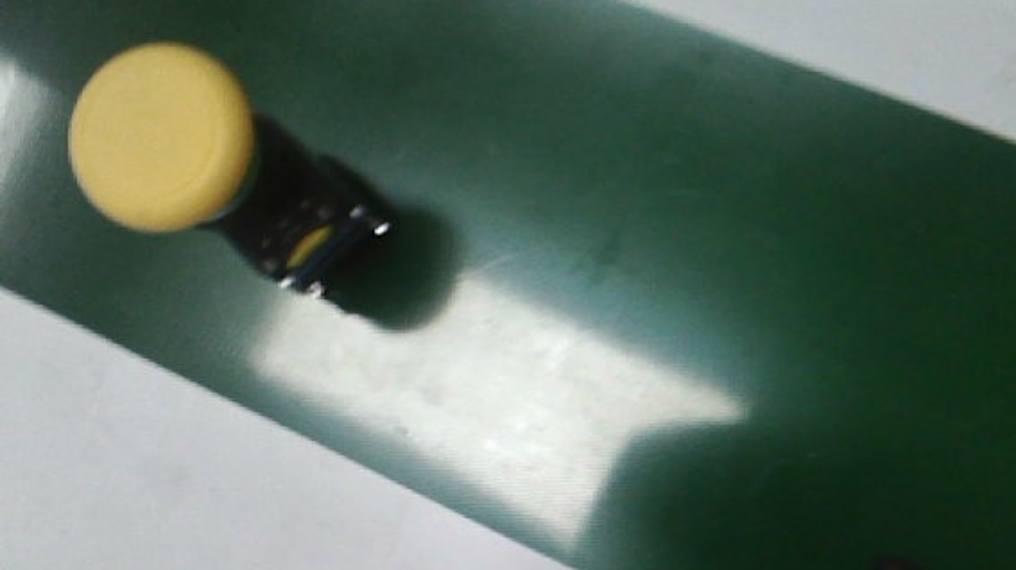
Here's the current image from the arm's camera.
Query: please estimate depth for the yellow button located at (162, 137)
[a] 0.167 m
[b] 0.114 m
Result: a
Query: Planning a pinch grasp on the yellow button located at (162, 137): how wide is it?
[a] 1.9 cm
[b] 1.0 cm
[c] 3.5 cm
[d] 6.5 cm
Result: c
